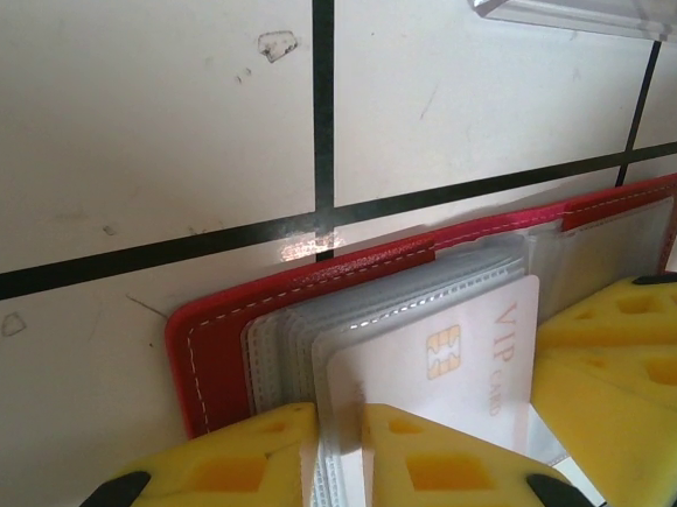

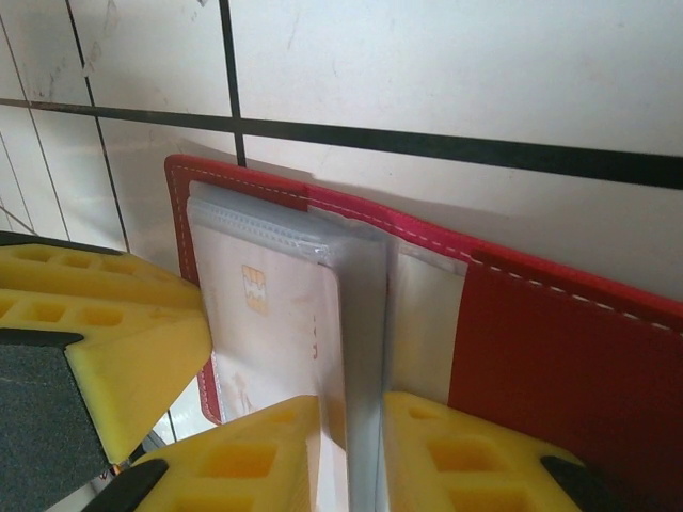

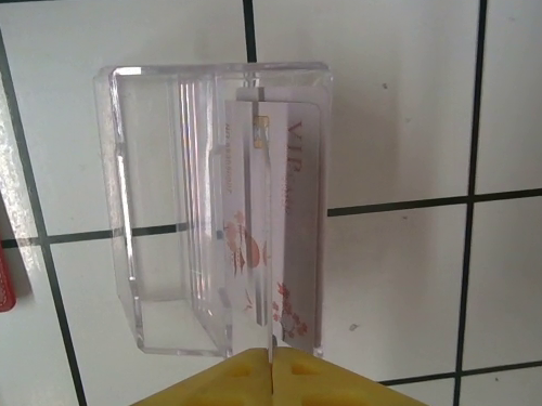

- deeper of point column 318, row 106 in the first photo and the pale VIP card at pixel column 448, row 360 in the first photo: the pale VIP card at pixel column 448, row 360 in the first photo
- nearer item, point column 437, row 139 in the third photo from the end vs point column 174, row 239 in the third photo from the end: point column 174, row 239 in the third photo from the end
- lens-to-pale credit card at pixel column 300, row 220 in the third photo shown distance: 0.121 meters
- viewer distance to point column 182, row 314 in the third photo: 0.205 meters
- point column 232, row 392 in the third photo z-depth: 0.070 meters
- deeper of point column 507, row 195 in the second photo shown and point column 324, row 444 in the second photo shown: point column 324, row 444 in the second photo shown
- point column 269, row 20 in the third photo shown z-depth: 0.176 meters
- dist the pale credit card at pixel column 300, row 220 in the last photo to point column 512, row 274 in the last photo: 0.156 meters
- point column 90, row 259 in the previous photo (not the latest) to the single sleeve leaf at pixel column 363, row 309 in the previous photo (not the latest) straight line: 0.100 meters
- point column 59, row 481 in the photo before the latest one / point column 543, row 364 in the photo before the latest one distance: 0.112 meters
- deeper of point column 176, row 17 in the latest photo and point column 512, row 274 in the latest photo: point column 512, row 274 in the latest photo
